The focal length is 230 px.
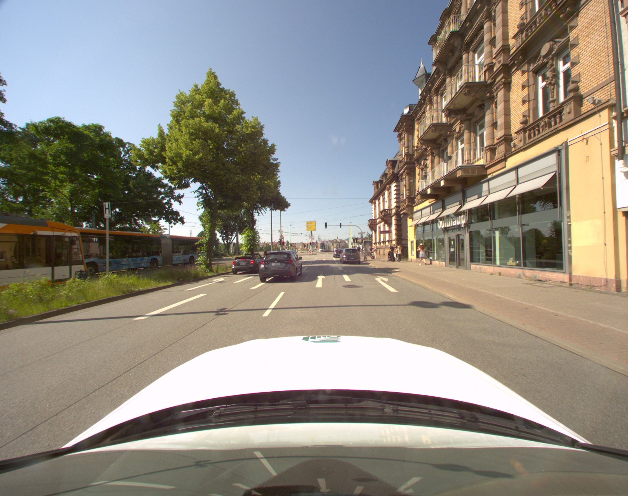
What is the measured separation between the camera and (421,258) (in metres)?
18.7

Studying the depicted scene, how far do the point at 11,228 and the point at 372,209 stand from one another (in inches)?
1630

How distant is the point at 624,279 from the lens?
22.1 feet

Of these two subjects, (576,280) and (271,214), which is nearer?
(576,280)

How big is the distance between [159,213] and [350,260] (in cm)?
3472

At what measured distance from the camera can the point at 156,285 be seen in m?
10.3

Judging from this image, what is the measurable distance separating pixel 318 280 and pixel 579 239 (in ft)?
31.0

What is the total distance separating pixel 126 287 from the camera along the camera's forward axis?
891 cm

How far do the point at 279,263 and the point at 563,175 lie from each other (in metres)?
10.9

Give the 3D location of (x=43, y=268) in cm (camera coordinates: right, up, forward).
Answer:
(-1246, -99, 1066)

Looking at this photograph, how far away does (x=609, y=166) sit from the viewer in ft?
22.8

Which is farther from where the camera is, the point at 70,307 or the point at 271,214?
the point at 271,214

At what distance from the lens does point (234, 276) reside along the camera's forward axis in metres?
13.9

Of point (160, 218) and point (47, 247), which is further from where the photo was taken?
point (160, 218)

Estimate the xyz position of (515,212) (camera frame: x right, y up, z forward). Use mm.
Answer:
(9631, 1644, 11460)

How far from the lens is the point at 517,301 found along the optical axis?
626 centimetres

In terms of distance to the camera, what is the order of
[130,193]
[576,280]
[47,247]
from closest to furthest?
[576,280], [47,247], [130,193]

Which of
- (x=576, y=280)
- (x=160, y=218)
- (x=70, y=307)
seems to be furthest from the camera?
(x=160, y=218)

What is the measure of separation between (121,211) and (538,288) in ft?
175

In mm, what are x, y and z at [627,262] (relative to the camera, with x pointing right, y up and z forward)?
(8821, -460, 6708)

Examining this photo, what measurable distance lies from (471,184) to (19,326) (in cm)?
1796

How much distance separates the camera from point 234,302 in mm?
6754

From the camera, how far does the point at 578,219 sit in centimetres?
779
